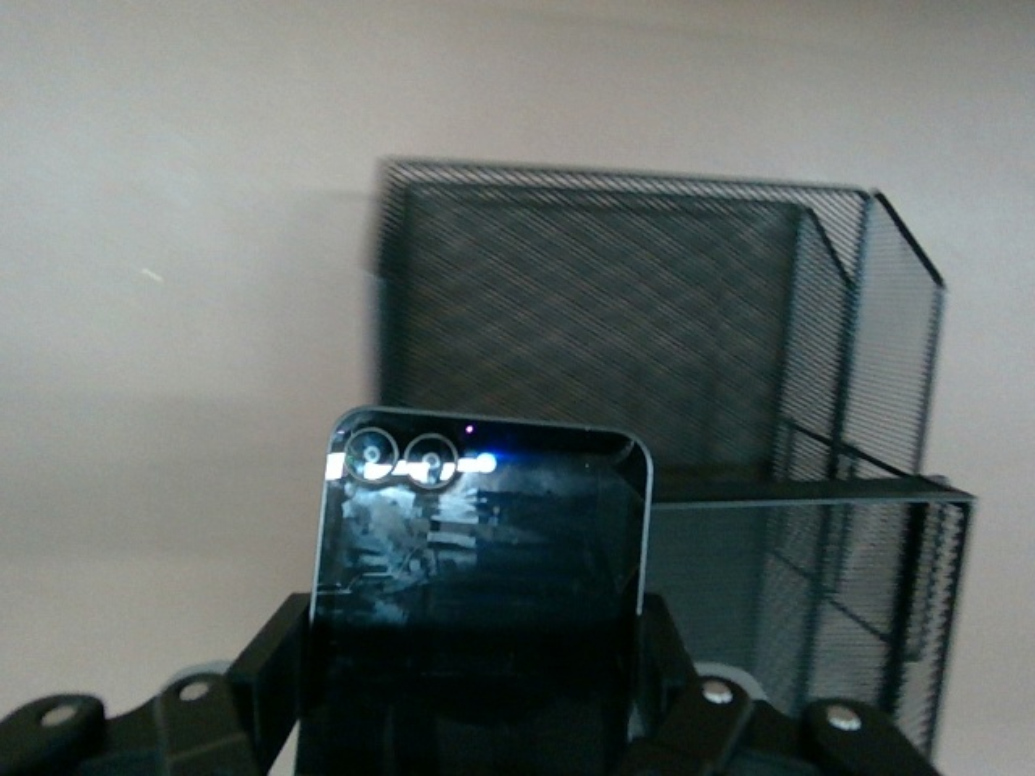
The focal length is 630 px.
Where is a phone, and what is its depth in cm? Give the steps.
Position in the image: (482, 540)
Edge pixels: (314, 587), (636, 616)
Size in pixels = sqrt((636 - 314)^2 + (616 - 587)^2) = 323 px
Physical size: about 7.3 cm
Distance from the camera = focal length * physical size / size in pixels = 630 * 7.3 / 323 = 14.2 cm
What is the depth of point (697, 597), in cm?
40.9
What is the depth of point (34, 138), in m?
0.320
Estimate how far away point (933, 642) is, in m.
0.275
